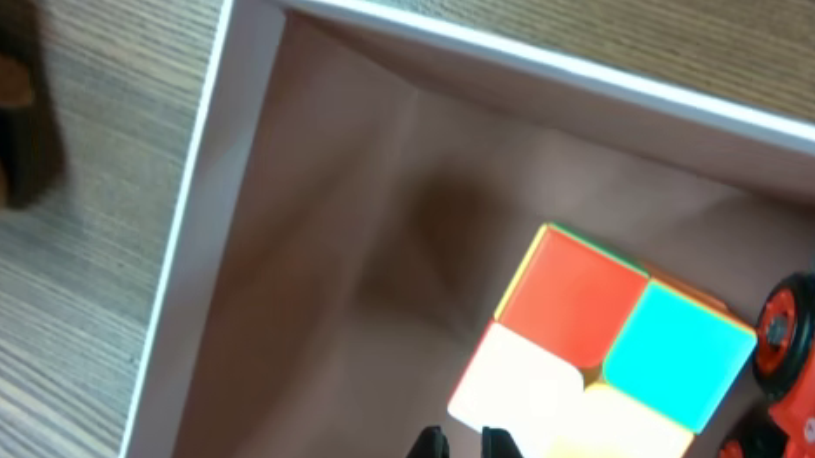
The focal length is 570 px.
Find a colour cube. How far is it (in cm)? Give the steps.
Position in the image: (610, 354)
Edges: (497, 308), (702, 427)
Size in the image = √((702 − 497)² + (427 − 308)²) = 237 px
Physical size ≈ 5.0 cm
Depth = focal length × physical size ÷ size in the image = 570 × 5.0 ÷ 237 = 12.0 cm
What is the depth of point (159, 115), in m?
0.202
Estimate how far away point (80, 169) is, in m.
0.211
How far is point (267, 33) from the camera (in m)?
0.098
